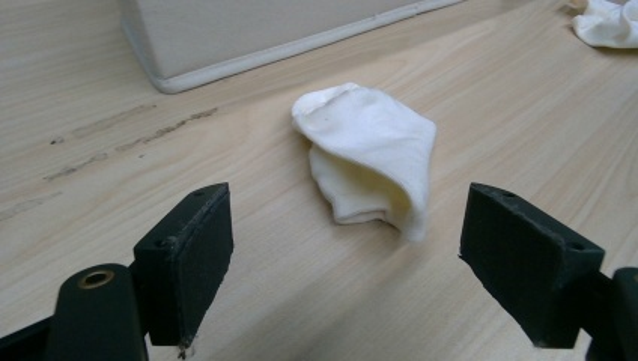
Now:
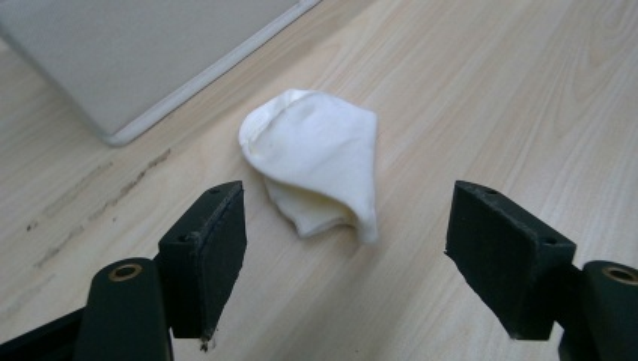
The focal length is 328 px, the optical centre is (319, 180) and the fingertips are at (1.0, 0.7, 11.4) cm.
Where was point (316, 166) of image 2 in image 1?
[372, 148]
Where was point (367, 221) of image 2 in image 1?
[421, 212]
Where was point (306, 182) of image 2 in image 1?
[360, 157]
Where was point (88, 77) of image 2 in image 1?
[165, 8]
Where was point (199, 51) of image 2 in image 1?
[273, 26]
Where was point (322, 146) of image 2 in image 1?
[380, 134]
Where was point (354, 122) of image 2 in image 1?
[414, 125]
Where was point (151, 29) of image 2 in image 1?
out of view
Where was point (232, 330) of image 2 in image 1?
[225, 307]
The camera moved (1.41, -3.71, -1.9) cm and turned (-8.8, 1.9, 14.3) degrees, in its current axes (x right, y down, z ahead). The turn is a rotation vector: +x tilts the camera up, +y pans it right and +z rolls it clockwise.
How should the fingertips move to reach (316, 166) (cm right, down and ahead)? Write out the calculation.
Same point in image 1: (372, 148)
Lens distortion: small
Without the rotation = (372, 148) rotated by (8.8, -1.9, -14.3) degrees = (346, 86)
Disparity in y = 86 - 166 = -80 px
Pixels from centre = 86 - 180 = -94 px
Depth = (focal length · move down - pixels from centre · move ahead) / disparity = (328 · (-3.71) - (-94) · (-1.9)) / (-80) = (-1216.88 - 178.6) / (-80) = -1395.48 / (-80) = 17.4 cm
Right of the camera = (x - centre x) · depth / focal length = (316 - 319) · 17.4 / 328 = -0.2 cm
Down from the camera = (y - centre y) · depth / focal length = (166 - 180) · 17.4 / 328 = -0.7 cm
Offset = (right, down, depth) - fingertips = (-0.2, -0.7, 17.4) - (1.0, 0.7, 11.4) = (-1.2, -1.4, 6.0) cm
Between the fingers? no
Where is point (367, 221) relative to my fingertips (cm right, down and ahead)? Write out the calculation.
Same point in image 1: (421, 212)
Lens distortion: small
Without the rotation = (421, 212) rotated by (8.8, -1.9, -14.3) degrees = (408, 137)
Disparity in y = 137 - 221 = -84 px
Pixels from centre = 137 - 180 = -43 px
Depth = (focal length · move down - pixels from centre · move ahead) / disparity = (328 · (-3.71) - (-43) · (-1.9)) / (-84) = (-1216.88 - 81.7) / (-84) = -1298.58 / (-84) = 15.5 cm
Right of the camera = (x - centre x) · depth / focal length = (367 - 319) · 15.5 / 328 = 2.3 cm
Down from the camera = (y - centre y) · depth / focal length = (221 - 180) · 15.5 / 328 = 1.9 cm
Offset = (right, down, depth) - fingertips = (2.3, 1.9, 15.5) - (1.0, 0.7, 11.4) = (1.3, 1.2, 4.1) cm
Between the fingers? no
